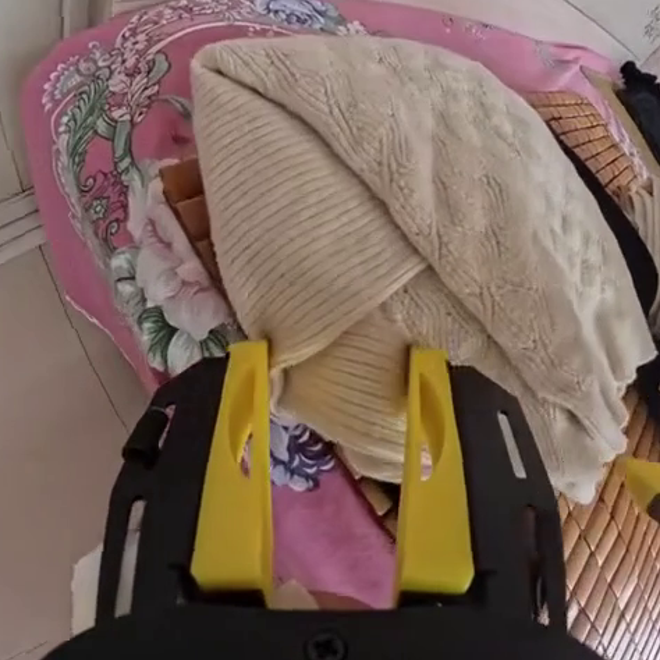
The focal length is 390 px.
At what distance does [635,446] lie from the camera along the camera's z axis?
0.337 metres

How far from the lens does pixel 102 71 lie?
0.787 ft

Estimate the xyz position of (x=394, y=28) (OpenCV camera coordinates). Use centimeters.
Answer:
(7.1, -34.5, 37.1)

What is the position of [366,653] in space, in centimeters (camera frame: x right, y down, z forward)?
(0.5, 4.5, 4.3)

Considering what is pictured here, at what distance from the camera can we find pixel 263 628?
0.153 ft

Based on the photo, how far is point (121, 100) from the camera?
0.242 meters

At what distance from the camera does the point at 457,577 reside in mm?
58

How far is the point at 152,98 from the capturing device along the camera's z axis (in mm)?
240

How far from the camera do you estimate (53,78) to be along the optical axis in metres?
0.241

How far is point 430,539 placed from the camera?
65 mm

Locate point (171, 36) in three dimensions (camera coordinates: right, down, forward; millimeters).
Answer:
(-122, -223, 239)

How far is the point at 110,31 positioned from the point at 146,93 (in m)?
0.086

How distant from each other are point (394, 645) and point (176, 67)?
0.328 meters

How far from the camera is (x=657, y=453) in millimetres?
352
